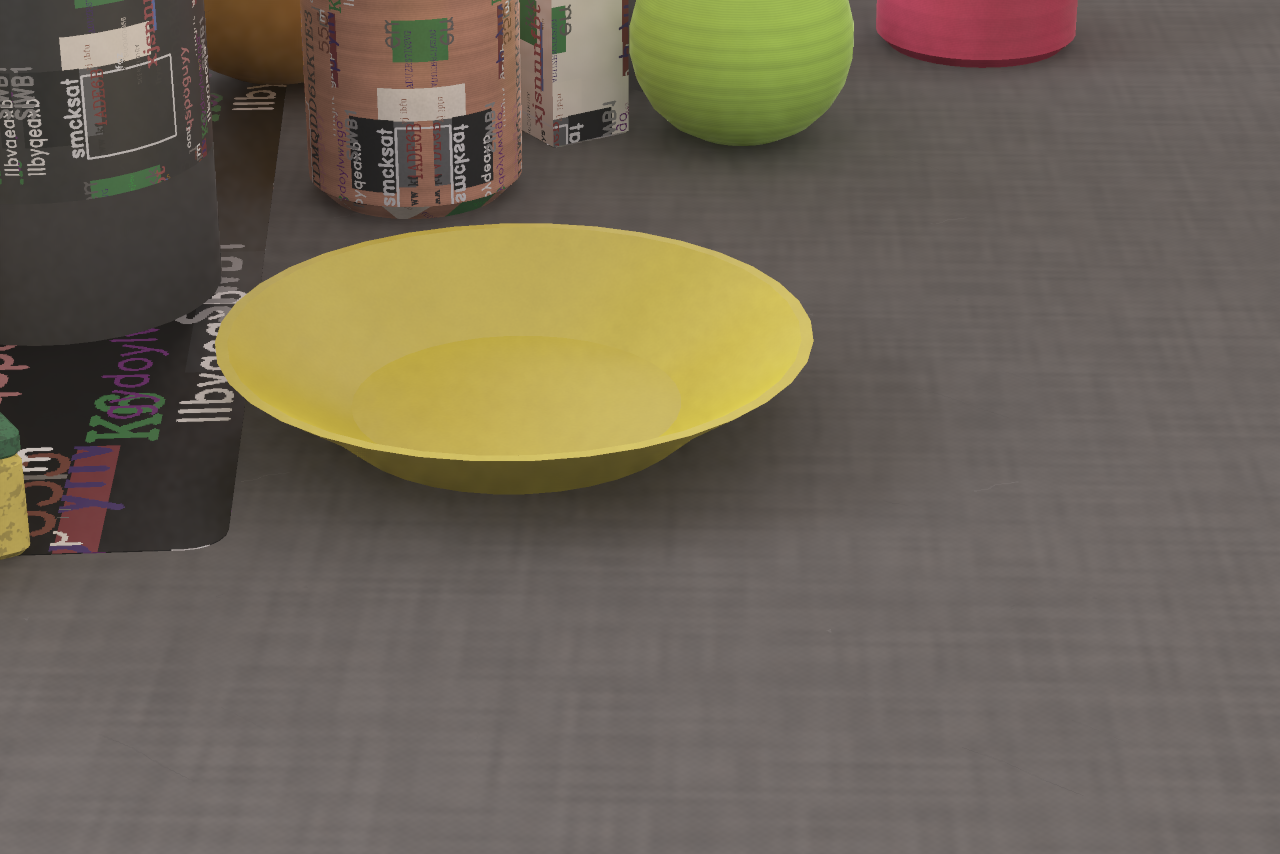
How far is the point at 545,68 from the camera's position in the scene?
897 mm

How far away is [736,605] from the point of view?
63.7cm

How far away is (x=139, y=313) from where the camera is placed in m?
0.772

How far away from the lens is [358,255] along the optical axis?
30.14 inches

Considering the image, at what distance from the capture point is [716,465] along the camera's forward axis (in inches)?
27.58

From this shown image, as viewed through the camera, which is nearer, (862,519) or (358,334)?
(862,519)

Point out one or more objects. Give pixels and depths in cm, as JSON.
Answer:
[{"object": "plate", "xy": [514, 351], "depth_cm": 75.3}]

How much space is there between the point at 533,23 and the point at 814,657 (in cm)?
33.7

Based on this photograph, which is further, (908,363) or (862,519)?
(908,363)

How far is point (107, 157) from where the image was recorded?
2.459 ft

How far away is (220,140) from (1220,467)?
0.360m

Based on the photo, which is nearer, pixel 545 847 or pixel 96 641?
pixel 545 847

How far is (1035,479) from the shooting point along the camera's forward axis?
27.30 inches

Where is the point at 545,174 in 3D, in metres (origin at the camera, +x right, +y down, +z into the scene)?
(-0.029, -0.077, 0.884)

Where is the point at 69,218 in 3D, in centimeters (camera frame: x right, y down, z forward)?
(-14.8, -5.4, 75.2)

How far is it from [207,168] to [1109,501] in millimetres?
264

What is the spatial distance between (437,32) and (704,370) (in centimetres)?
15.2

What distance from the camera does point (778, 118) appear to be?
34.75 inches
